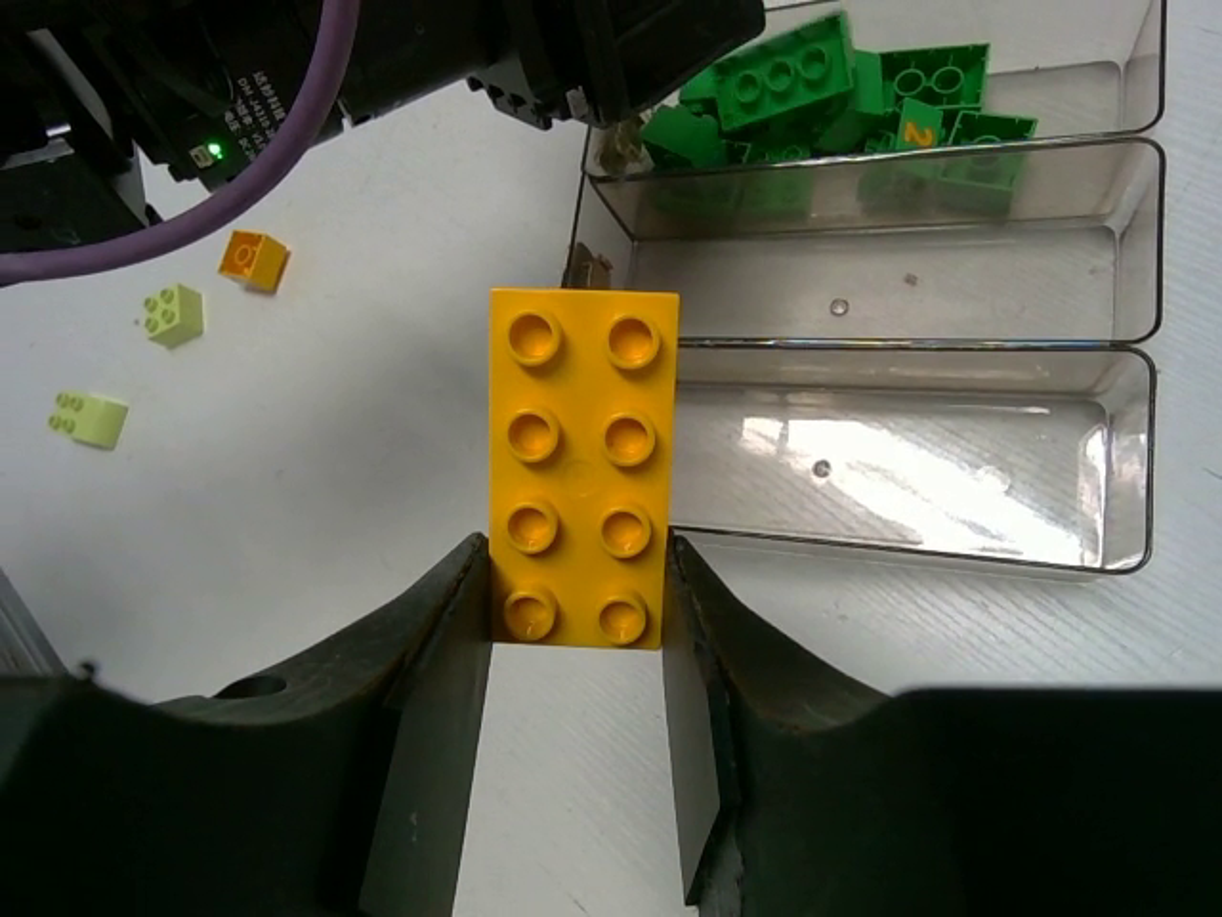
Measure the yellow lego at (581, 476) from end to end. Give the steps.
True span ≈ 6.2 cm
Edges: (579, 644), (584, 291)
Span in pixels = sqrt((584 - 579)^2 + (644 - 291)^2) = 353 px
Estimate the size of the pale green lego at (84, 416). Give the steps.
True span ≈ 5.0 cm
Edges: (56, 407), (121, 429)
Span in pixels = sqrt((121 - 56)^2 + (429 - 407)^2) = 69 px
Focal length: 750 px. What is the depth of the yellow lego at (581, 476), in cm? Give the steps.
Distance = focal length * true span / span in pixels = 750 * 6.2 / 353 = 13.2 cm
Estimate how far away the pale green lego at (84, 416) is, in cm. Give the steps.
Distance = focal length * true span / span in pixels = 750 * 5.0 / 69 = 54.3 cm
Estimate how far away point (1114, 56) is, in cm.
32.7
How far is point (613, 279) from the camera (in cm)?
38.3
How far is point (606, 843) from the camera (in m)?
0.343
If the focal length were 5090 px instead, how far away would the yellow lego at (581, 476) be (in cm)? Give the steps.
Distance = focal length * true span / span in pixels = 5090 * 6.2 / 353 = 89.4 cm
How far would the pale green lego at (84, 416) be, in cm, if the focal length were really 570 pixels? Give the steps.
Distance = focal length * true span / span in pixels = 570 * 5.0 / 69 = 41.3 cm
